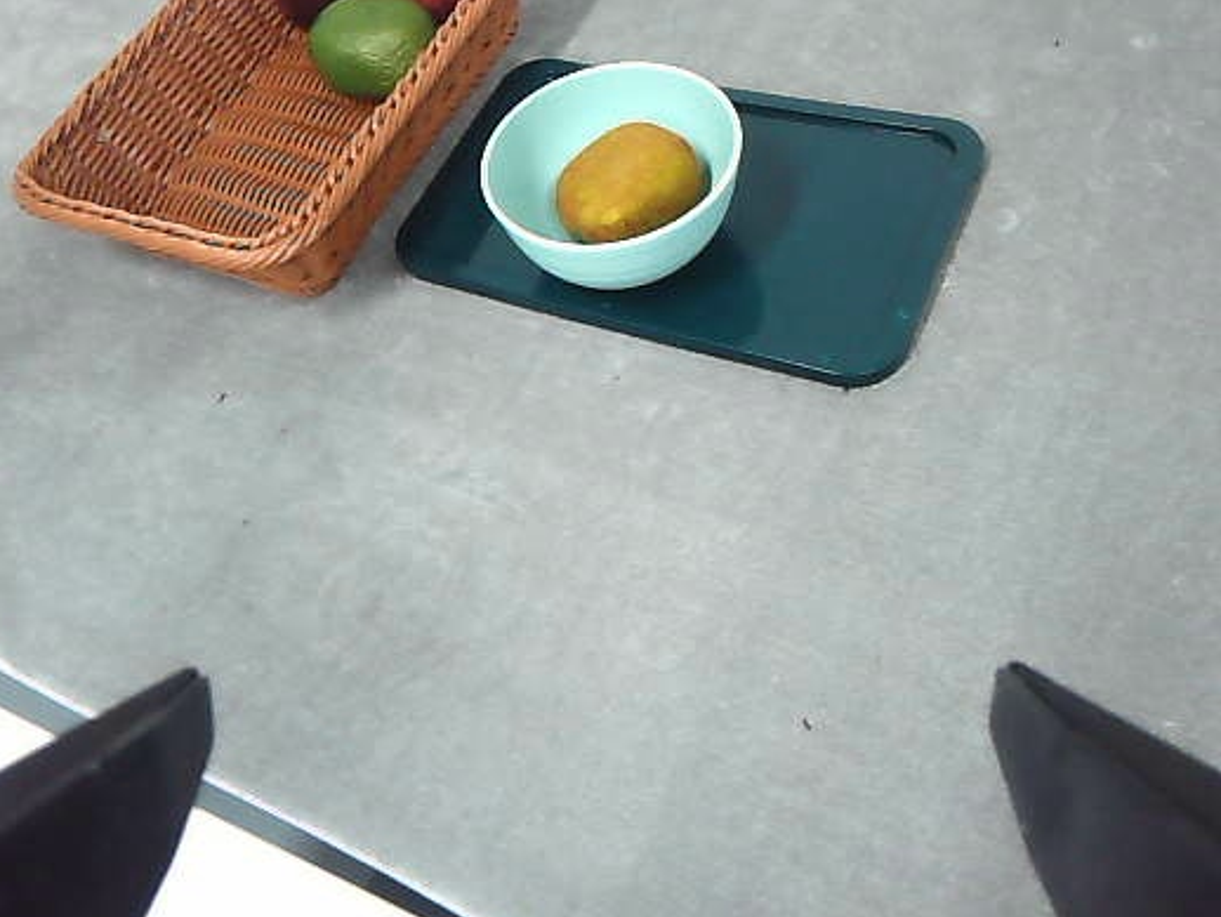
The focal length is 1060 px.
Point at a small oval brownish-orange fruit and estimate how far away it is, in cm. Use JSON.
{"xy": [642, 175], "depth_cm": 48.8}
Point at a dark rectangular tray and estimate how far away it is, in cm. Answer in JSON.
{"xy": [814, 281], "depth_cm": 49.2}
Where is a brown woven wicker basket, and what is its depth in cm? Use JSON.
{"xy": [208, 152], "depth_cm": 61.7}
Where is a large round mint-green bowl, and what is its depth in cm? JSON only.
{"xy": [595, 100], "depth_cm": 51.7}
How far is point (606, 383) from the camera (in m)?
0.488
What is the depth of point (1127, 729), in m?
0.103
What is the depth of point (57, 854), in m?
0.094
